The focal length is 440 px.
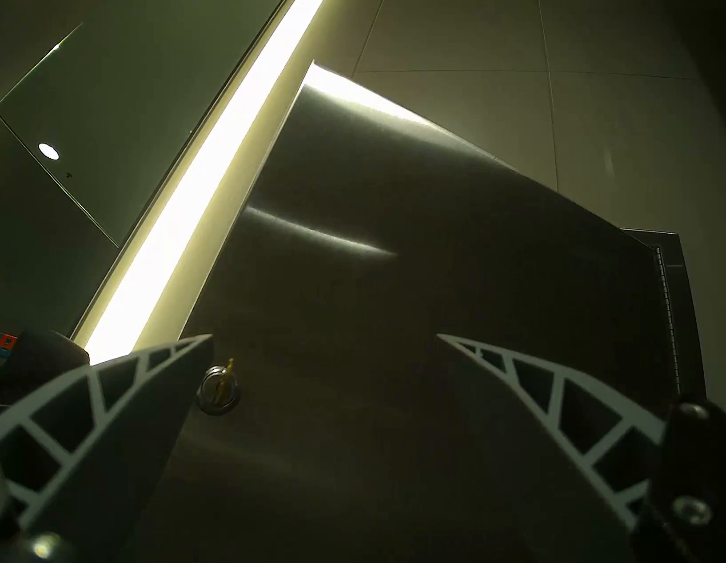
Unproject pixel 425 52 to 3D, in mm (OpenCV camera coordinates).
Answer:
(108, -372, 667)

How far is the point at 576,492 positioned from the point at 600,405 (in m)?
0.02

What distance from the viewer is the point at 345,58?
0.69m

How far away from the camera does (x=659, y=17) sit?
2.080ft

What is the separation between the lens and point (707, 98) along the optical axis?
20.80 inches

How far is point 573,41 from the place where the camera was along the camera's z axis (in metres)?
0.62

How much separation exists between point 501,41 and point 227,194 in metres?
0.50

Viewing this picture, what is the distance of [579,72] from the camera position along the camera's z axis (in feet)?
1.93

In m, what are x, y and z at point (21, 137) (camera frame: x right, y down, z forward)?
(-0.758, -0.306, 0.814)

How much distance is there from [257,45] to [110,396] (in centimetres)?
73.4

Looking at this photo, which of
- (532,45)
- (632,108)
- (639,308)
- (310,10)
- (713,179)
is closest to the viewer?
(639,308)

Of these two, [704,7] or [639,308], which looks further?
[704,7]

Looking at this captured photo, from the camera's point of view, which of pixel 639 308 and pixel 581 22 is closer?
pixel 639 308

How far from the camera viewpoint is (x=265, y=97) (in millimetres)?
670

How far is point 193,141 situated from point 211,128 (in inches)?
1.90

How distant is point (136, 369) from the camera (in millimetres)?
96

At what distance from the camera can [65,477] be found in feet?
0.21

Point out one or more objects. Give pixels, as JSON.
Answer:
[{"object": "tiny brassy key", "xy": [229, 368]}]
